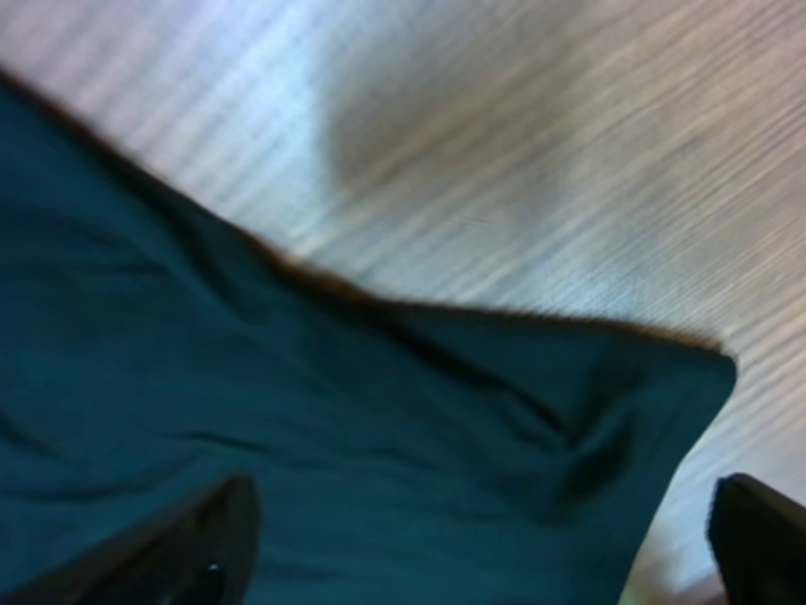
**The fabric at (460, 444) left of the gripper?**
Yes

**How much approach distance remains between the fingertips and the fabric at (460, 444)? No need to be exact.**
About 15 cm

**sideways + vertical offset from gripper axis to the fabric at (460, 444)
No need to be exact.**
Left by 1 cm and down by 11 cm

